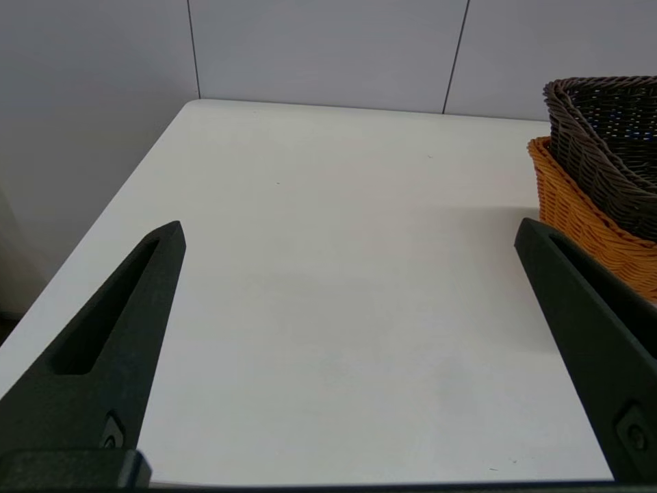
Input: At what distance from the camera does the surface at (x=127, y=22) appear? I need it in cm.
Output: Roughly 64.4 centimeters
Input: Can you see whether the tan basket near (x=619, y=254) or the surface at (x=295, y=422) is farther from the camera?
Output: The tan basket near (x=619, y=254)
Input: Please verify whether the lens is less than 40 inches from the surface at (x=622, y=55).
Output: Yep
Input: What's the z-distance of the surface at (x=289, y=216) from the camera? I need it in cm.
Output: Roughly 47.9 centimeters
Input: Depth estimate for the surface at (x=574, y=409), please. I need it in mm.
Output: Roughly 317 millimeters
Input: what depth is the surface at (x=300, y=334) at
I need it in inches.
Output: Roughly 13.9 inches
